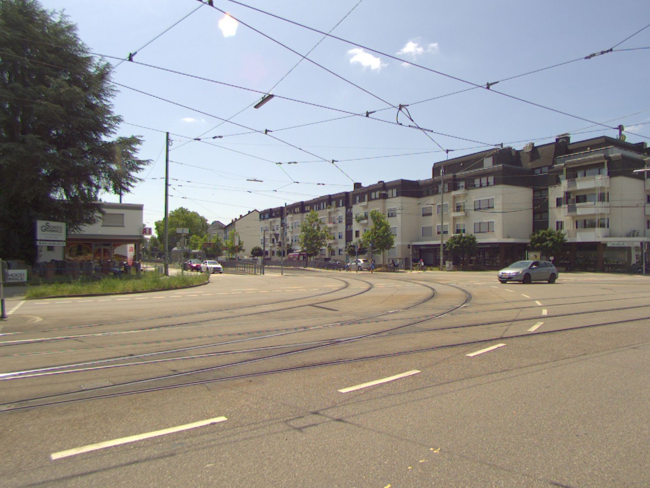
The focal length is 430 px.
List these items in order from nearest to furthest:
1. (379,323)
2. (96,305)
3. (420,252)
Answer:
(379,323)
(96,305)
(420,252)

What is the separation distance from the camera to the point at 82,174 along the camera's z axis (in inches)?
1195

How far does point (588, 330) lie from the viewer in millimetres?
9158

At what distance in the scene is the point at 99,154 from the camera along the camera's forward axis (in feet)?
99.9

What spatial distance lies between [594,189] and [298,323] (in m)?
51.2

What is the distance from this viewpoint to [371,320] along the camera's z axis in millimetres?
10120

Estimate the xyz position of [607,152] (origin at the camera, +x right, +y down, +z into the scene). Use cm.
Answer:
(3115, -972, 4888)

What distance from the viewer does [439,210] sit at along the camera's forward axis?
5193 cm

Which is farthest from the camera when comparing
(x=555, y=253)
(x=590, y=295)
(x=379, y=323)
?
(x=555, y=253)

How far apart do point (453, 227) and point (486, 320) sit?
5046cm

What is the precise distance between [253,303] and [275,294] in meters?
3.35

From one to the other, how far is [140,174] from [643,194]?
54664 millimetres

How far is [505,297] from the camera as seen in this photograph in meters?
16.0

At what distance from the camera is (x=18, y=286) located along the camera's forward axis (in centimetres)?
1819

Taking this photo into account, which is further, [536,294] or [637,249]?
[637,249]

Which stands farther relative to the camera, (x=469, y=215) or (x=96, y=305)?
(x=469, y=215)

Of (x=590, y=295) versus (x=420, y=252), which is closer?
(x=590, y=295)

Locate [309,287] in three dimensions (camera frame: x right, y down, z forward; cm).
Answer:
(-75, 203, 2066)

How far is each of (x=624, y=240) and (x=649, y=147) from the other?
645 inches

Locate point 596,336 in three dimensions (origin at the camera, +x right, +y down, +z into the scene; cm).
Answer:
(526, 172, 851)

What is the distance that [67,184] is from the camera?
88.4 ft

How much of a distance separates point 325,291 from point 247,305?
226 inches

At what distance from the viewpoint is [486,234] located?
172 feet
